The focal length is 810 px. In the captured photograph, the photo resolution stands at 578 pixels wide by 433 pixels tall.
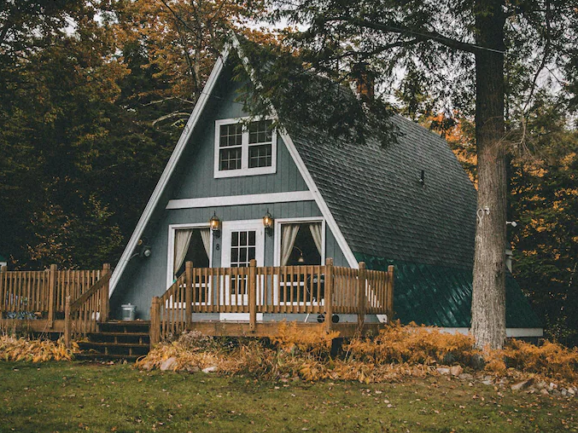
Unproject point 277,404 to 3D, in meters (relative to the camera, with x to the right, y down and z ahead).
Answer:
(-0.17, 2.65, 11.46)

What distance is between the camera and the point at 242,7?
31.4 m

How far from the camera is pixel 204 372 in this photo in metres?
13.9

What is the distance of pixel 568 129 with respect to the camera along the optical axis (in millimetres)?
17541

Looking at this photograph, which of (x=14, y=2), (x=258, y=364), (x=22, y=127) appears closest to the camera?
(x=258, y=364)

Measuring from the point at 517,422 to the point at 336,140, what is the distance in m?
8.43

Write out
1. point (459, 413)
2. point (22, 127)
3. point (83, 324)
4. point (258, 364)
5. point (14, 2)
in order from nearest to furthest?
point (459, 413)
point (258, 364)
point (83, 324)
point (14, 2)
point (22, 127)

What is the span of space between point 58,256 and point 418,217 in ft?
49.5

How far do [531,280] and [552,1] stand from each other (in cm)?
1546

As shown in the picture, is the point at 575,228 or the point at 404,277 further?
the point at 575,228

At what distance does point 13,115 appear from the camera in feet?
93.3

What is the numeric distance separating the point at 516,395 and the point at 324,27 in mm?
7950

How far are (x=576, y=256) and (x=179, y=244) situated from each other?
14663 millimetres

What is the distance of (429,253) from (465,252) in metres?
2.63

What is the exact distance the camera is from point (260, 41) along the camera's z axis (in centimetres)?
3172

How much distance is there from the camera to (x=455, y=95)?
59.9ft

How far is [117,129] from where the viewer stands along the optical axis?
106ft

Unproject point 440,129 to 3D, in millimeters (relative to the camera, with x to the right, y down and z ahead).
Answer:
(3669, -2113, 19408)

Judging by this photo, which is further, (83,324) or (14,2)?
(14,2)

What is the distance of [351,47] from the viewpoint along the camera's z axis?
16.5m

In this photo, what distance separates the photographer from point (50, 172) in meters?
32.3

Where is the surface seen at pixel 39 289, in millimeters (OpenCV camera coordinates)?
(-5382, 1575, 17801)

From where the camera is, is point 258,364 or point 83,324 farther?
point 83,324
